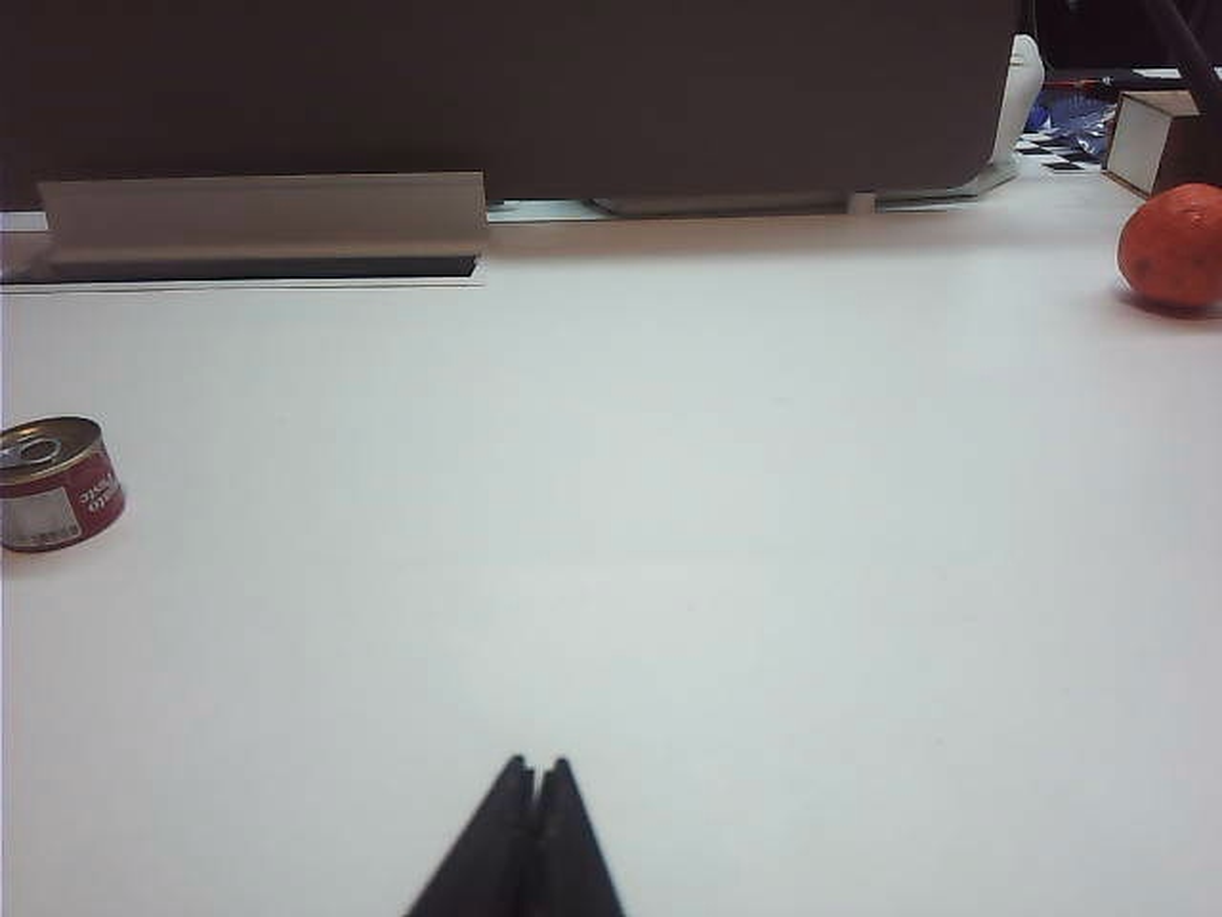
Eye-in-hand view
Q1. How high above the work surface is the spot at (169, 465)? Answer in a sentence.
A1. It's 0.0 cm up.

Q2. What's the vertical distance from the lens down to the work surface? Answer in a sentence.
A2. The camera is at 22.4 cm.

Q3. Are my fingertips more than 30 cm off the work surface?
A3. Nope

